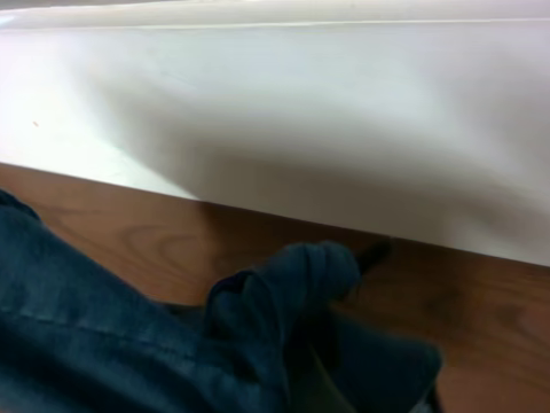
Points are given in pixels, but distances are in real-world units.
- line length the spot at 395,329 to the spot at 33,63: 63cm.
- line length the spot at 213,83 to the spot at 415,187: 28cm.
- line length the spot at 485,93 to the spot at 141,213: 60cm.
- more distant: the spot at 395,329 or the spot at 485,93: The spot at 395,329.
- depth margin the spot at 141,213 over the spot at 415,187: 25cm.
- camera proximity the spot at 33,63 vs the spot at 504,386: The spot at 504,386.
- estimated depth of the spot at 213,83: 43cm.
